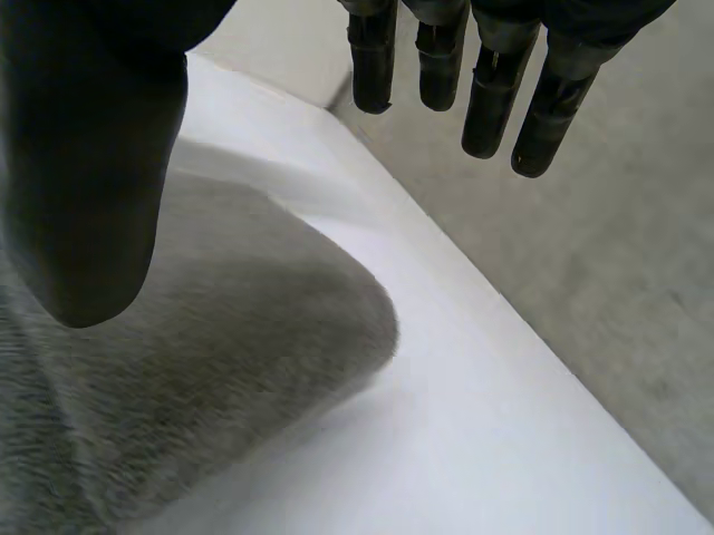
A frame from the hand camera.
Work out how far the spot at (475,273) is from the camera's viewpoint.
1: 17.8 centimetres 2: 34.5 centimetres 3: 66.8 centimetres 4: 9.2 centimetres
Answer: 3
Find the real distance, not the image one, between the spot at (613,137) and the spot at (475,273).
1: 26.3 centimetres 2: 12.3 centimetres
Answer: 1
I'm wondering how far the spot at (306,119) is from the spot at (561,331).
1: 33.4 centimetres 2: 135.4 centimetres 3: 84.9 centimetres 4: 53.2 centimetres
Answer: 4
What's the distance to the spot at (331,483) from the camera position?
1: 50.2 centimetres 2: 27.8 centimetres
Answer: 2
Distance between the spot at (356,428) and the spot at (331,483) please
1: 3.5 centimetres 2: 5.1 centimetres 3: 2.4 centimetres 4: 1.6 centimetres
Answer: 2
